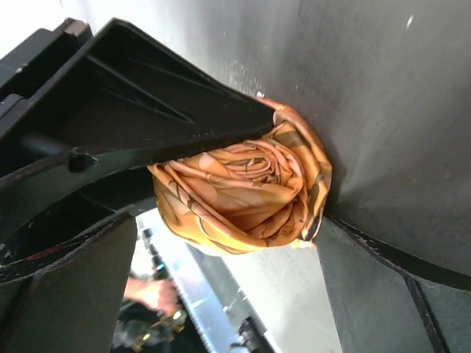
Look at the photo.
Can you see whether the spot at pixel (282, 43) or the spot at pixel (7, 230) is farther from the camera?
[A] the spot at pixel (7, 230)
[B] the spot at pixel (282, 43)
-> B
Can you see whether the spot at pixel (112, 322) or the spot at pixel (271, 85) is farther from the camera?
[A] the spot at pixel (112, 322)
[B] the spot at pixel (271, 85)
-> B
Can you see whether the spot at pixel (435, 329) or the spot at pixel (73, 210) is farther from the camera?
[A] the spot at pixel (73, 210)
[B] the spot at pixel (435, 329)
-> A
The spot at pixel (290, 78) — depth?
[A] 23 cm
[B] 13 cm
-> B
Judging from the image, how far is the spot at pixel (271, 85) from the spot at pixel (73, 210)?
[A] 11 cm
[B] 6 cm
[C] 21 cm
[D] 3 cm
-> A
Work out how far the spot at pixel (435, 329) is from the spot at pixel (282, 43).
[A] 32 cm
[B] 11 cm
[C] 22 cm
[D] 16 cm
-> B
